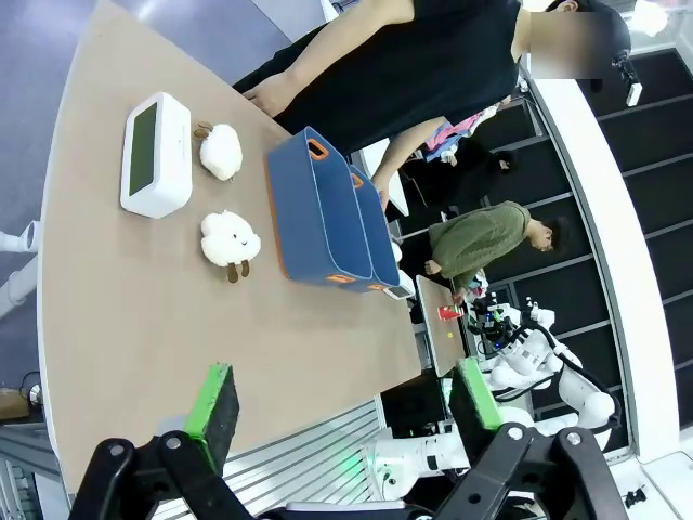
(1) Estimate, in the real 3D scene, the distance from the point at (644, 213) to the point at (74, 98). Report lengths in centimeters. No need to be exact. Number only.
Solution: 400
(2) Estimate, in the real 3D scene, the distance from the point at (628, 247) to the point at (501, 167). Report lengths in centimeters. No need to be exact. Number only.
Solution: 141
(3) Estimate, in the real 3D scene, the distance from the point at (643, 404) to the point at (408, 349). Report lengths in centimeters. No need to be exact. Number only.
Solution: 325
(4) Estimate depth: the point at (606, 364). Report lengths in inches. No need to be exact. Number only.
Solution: 126
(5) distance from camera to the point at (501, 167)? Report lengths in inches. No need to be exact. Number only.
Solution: 122
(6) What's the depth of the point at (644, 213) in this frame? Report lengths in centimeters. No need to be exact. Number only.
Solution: 288
